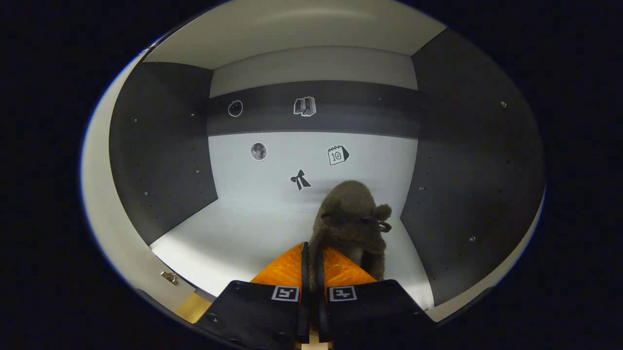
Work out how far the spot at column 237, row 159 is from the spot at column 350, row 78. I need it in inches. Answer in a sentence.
In the real scene, the spot at column 237, row 159 and the spot at column 350, row 78 are separated by 12.5 in, point to point.
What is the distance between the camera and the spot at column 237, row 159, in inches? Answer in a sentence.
The estimated depth of the spot at column 237, row 159 from the camera is 13.3 in.
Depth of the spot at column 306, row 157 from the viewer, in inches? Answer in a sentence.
The spot at column 306, row 157 is at a depth of 12.0 in.
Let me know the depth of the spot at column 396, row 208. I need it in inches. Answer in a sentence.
The distance from the camera to the spot at column 396, row 208 is 12.1 in.
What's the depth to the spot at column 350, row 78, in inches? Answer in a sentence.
The spot at column 350, row 78 sits 9.1 in from the camera.
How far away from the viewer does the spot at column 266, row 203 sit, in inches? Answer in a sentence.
The camera sees the spot at column 266, row 203 at a depth of 14.4 in.
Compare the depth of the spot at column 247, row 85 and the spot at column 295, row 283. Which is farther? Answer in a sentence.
As for the spot at column 247, row 85 and the spot at column 295, row 283, the farther away is the spot at column 247, row 85.
